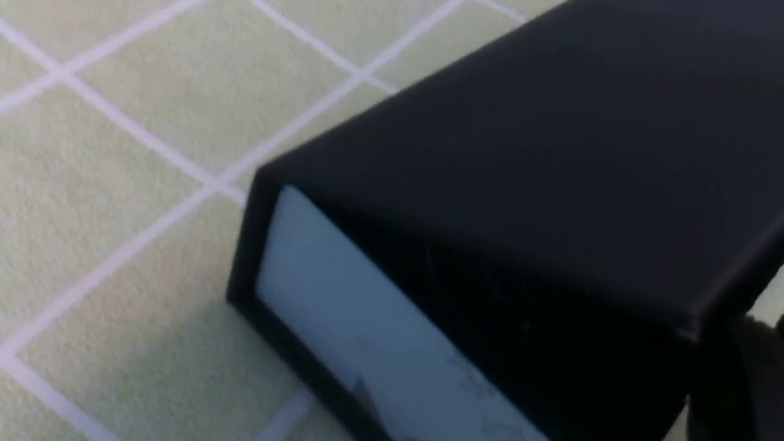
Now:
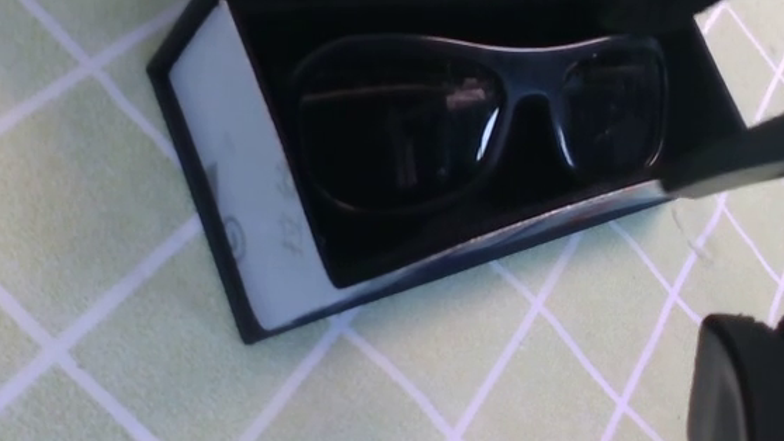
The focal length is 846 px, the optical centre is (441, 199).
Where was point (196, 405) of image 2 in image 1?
out of view
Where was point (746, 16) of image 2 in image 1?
out of view
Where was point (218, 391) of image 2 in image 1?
out of view
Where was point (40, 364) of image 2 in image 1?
out of view
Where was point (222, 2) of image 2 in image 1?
moved
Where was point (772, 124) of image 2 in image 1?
out of view
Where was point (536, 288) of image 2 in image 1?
out of view
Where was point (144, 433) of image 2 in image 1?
out of view
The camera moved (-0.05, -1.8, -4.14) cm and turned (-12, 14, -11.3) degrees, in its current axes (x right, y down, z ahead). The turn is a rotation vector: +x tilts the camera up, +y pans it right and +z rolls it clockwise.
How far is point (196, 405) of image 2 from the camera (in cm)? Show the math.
Match in image 1: out of view, so can't triangulate
Estimated depth ≈ 16.8 cm
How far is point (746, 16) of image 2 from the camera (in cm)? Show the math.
Match in image 1: out of view, so can't triangulate
Estimated depth ≈ 36.2 cm
